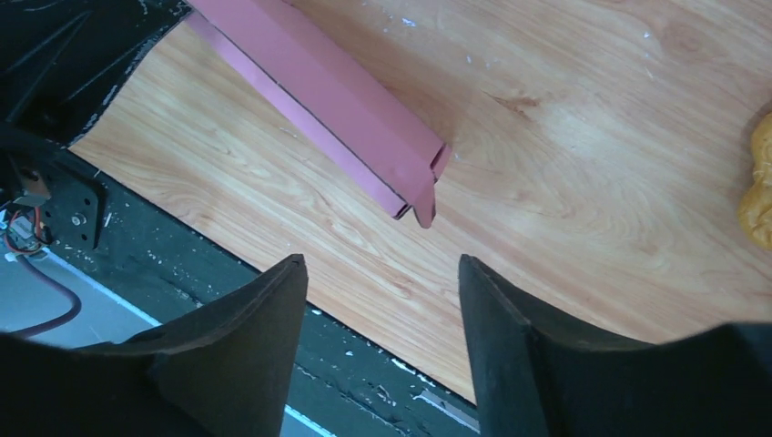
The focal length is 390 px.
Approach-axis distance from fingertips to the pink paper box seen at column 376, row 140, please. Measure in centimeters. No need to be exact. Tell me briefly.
4 cm along the approach axis.
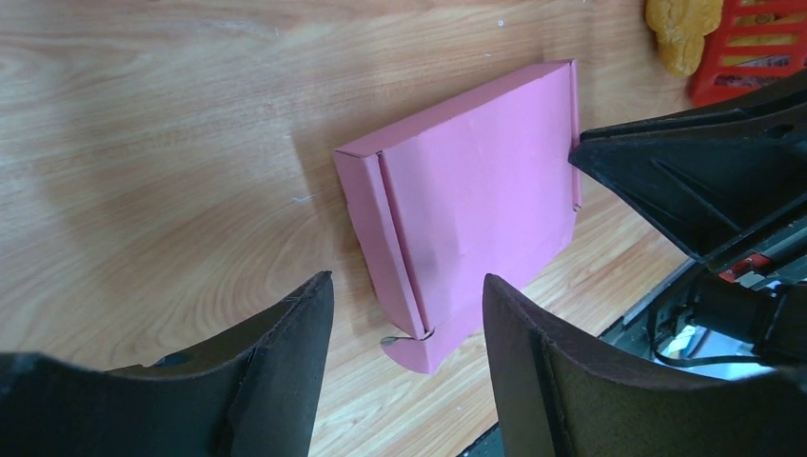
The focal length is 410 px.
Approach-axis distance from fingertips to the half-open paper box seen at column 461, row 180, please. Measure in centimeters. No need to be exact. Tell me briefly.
4 cm along the approach axis.
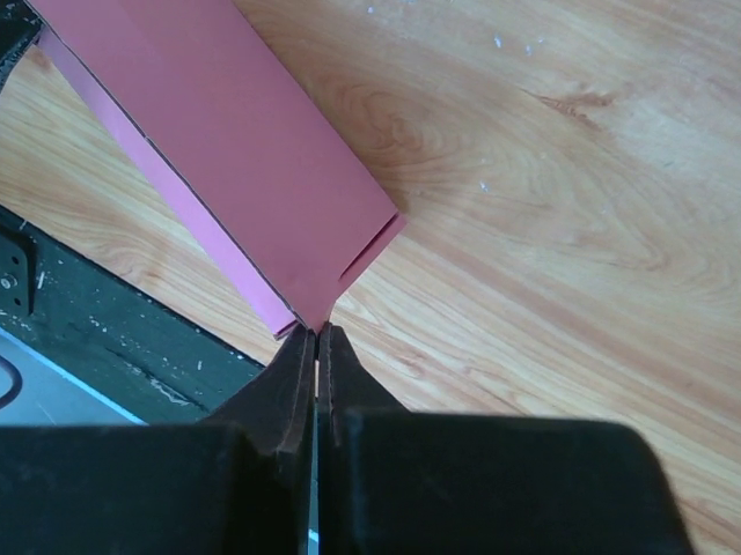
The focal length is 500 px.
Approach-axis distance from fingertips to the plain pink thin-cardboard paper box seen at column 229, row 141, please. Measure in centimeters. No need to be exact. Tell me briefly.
4 cm along the approach axis.
